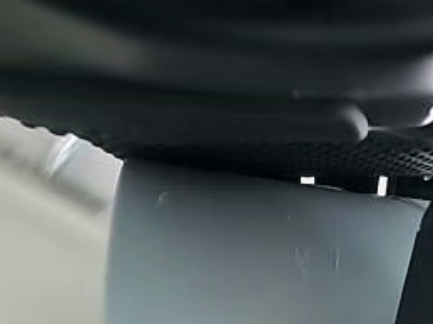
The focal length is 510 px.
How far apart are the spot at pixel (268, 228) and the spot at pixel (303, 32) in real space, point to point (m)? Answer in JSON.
{"estimate_m": 0.044}

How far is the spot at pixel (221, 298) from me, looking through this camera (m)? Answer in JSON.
{"estimate_m": 0.086}

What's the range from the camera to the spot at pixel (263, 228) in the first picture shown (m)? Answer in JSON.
{"estimate_m": 0.089}

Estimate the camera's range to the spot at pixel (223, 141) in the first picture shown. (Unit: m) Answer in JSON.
{"estimate_m": 0.074}

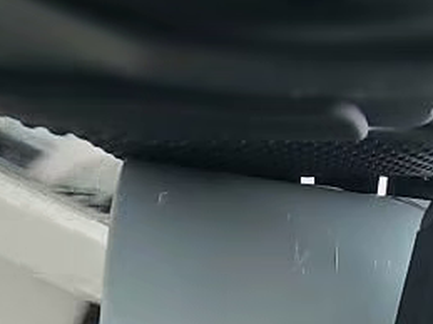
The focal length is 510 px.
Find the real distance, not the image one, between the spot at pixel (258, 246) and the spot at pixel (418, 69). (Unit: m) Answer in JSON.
{"estimate_m": 0.046}

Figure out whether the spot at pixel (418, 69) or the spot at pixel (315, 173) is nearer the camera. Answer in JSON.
{"estimate": "spot at pixel (418, 69)"}

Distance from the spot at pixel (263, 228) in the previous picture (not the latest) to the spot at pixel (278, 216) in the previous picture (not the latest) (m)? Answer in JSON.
{"estimate_m": 0.003}

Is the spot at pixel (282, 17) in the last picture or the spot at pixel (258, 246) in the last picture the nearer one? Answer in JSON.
{"estimate": "spot at pixel (282, 17) in the last picture"}

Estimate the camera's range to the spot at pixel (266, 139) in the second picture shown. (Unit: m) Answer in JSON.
{"estimate_m": 0.072}

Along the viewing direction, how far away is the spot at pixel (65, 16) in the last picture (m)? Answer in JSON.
{"estimate_m": 0.058}

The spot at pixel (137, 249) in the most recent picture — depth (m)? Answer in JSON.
{"estimate_m": 0.089}

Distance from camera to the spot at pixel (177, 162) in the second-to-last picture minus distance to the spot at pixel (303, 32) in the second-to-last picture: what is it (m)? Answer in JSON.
{"estimate_m": 0.038}

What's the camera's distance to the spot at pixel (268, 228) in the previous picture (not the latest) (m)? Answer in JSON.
{"estimate_m": 0.089}

